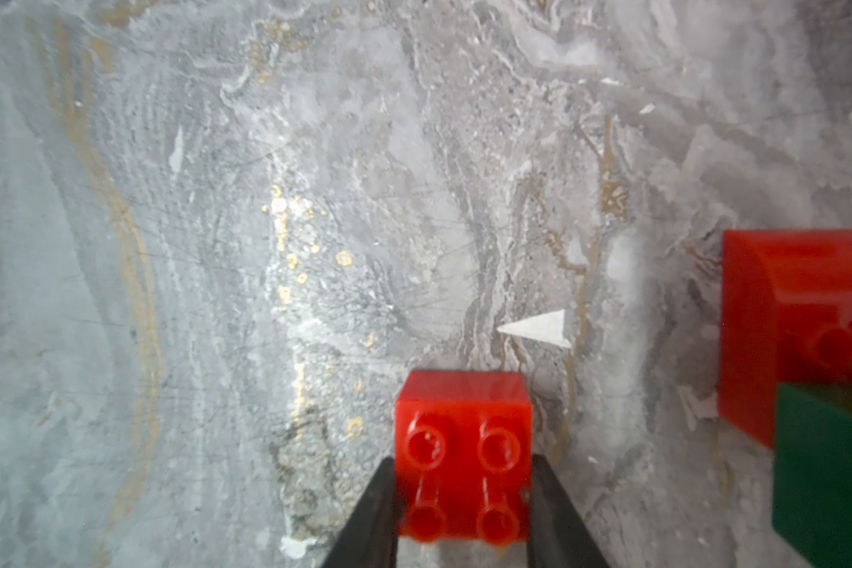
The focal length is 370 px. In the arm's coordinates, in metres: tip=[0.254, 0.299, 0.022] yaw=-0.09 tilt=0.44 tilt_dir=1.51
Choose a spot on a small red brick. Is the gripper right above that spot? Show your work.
Small red brick: pixel (463, 445)
Going straight down, the gripper lands at: (468, 478)
Gap right in the image ≈ -0.001 m
Gap up in the image ≈ 0.013 m
Image right, in the arm's axes = (cos(yaw), sin(yaw)) = (cos(-0.09), sin(-0.09)) = (0.996, -0.090)
Image up, in the arm's axes = (-sin(yaw), cos(yaw)) = (0.090, 0.996)
Move = gap right * image right + gap up * image up = -0.001 * (0.996, -0.090) + 0.013 * (0.090, 0.996) = (0.000, 0.013) m
New position = tip + move = (0.254, 0.299) + (0.000, 0.013) = (0.254, 0.312) m
Length of the move = sqrt(0.000^2 + 0.013^2) = 0.013 m
Lined up (within 0.02 m)? 0.013 < 0.02, so yes
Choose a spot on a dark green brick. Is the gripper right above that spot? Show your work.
Dark green brick: pixel (815, 458)
Going straight down, the gripper lands at: (468, 478)
Gap right in the image ≈ 0.070 m
Gap up in the image ≈ 0.015 m
Image right, in the arm's axes = (cos(yaw), sin(yaw)) = (cos(-0.09), sin(-0.09)) = (0.996, -0.090)
Image up, in the arm's axes = (-sin(yaw), cos(yaw)) = (0.090, 0.996)
Move = gap right * image right + gap up * image up = 0.070 * (0.996, -0.090) + 0.015 * (0.090, 0.996) = (0.071, 0.009) m
New position = tip + move = (0.254, 0.299) + (0.071, 0.009) = (0.325, 0.308) m
Length of the move = sqrt(0.071^2 + 0.009^2) = 0.072 m
Lined up (within 0.02 m)? 0.072 >= 0.02, so no
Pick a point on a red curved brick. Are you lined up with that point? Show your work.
Red curved brick: pixel (802, 297)
Going straight down, the gripper lands at: (468, 478)
Gap right in the image ≈ 0.073 m
Gap up in the image ≈ 0.045 m
Image right, in the arm's axes = (cos(yaw), sin(yaw)) = (cos(-0.09), sin(-0.09)) = (0.996, -0.090)
Image up, in the arm's axes = (-sin(yaw), cos(yaw)) = (0.090, 0.996)
Move = gap right * image right + gap up * image up = 0.073 * (0.996, -0.090) + 0.045 * (0.090, 0.996) = (0.077, 0.038) m
New position = tip + move = (0.254, 0.299) + (0.077, 0.038) = (0.331, 0.337) m
Length of the move = sqrt(0.077^2 + 0.038^2) = 0.086 m
Lined up (within 0.02 m)? 0.086 >= 0.02, so no
